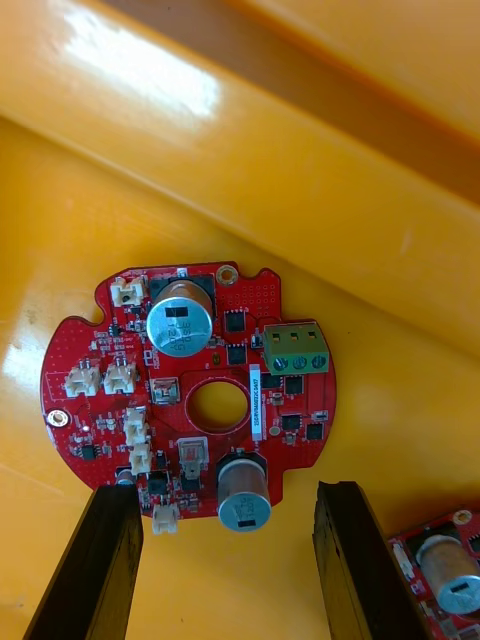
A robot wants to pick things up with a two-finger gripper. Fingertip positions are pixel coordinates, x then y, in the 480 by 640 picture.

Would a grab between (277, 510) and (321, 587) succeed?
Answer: No

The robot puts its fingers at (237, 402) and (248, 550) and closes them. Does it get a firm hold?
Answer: Yes

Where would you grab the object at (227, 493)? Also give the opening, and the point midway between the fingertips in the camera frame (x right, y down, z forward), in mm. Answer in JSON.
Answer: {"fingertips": [[184, 488], [300, 476]], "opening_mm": 38, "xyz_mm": [4, 56, 128]}

